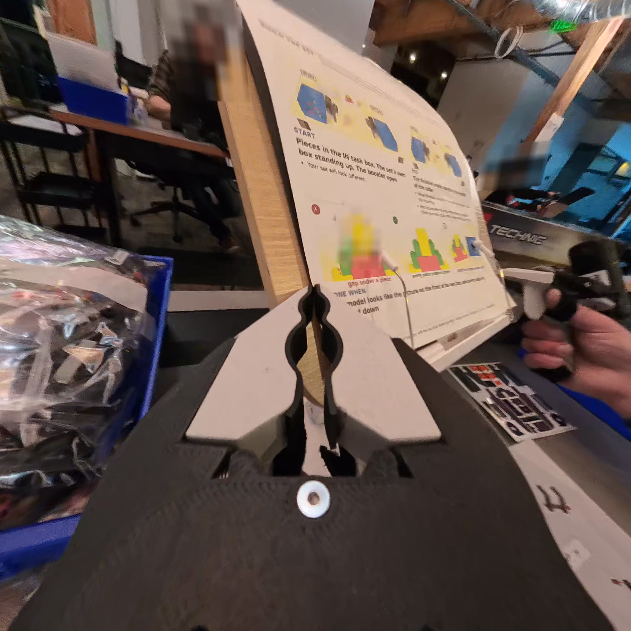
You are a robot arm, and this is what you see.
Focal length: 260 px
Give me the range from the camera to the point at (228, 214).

approximately 211.0 centimeters

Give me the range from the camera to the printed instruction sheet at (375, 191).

approximately 20.6 centimeters

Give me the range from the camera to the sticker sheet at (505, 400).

approximately 45.0 centimeters

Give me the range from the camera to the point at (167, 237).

approximately 215.5 centimeters

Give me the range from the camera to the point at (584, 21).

approximately 283.3 centimeters

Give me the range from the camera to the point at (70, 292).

approximately 20.8 centimeters

